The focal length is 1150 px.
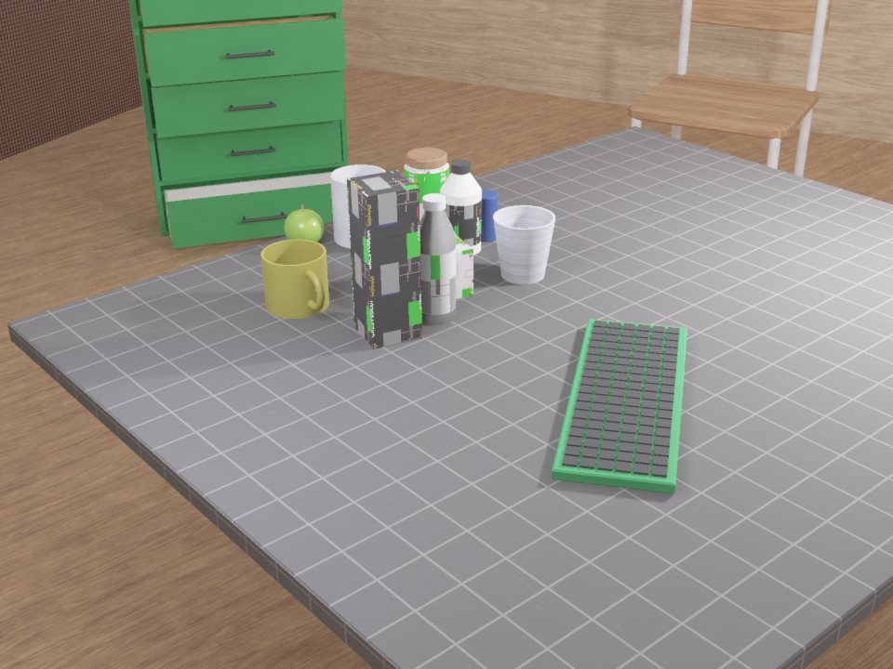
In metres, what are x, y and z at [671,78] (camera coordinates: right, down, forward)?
(0.661, -0.754, 3.381)

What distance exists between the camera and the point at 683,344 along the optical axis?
146.7 centimetres

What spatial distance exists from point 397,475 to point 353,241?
0.361 meters

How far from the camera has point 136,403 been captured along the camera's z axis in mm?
1378

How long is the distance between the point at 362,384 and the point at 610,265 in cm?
48.8

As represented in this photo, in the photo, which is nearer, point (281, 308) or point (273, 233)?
point (281, 308)

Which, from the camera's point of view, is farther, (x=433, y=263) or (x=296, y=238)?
(x=296, y=238)

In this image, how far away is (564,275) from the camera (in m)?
1.684

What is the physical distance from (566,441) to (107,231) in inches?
103.54

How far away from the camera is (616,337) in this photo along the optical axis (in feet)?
4.848

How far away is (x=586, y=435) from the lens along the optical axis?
127.8 cm

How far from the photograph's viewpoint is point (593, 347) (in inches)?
57.26

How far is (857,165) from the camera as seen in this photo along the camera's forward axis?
4041 mm

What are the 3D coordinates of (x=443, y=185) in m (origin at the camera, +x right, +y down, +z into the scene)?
(-0.005, -0.224, 1.724)

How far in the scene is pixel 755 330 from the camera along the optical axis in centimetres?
152.8

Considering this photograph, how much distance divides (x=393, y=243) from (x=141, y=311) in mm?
398

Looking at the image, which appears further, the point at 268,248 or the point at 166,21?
the point at 166,21

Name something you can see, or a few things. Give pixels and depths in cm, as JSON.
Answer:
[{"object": "box", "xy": [385, 257], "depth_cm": 143.9}, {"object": "mug", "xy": [295, 282], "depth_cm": 154.3}]
